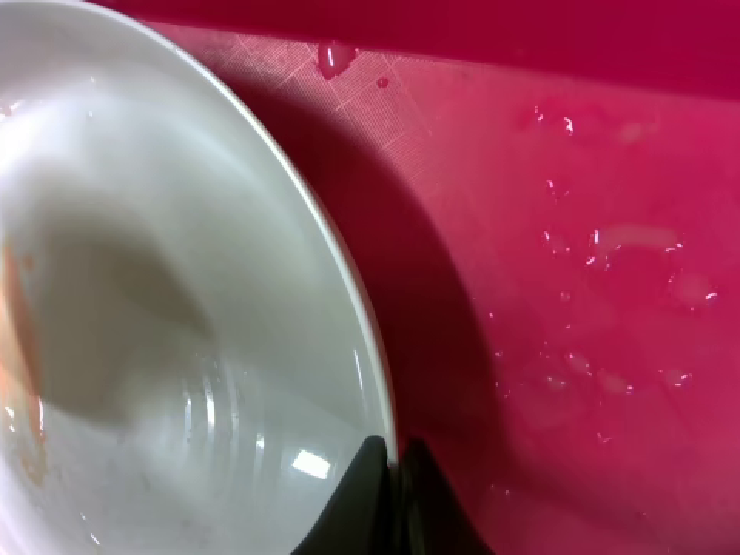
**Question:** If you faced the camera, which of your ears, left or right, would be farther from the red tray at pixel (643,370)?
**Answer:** right

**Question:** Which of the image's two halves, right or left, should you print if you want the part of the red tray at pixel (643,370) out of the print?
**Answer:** left

